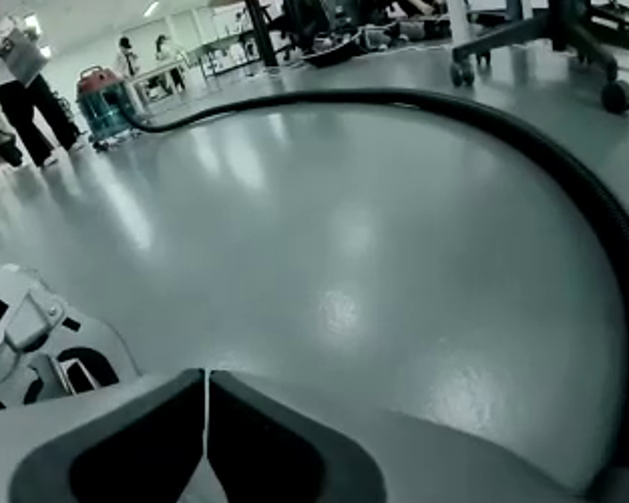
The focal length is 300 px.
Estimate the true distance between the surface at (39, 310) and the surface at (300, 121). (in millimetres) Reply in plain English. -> The distance is about 787 millimeters.
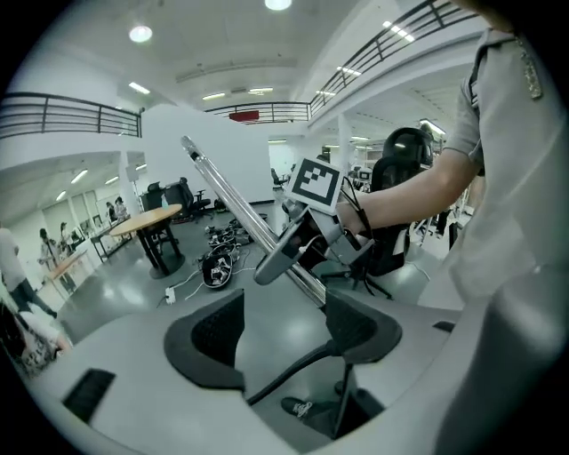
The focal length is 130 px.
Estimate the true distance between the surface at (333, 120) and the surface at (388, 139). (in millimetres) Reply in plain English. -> The distance is about 3767 millimeters.
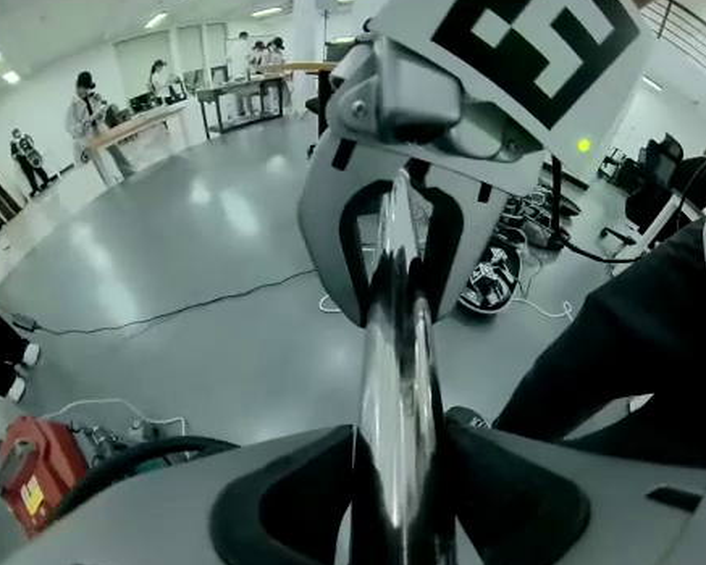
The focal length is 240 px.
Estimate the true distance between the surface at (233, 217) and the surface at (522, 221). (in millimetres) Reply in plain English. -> The distance is about 1746 millimeters.
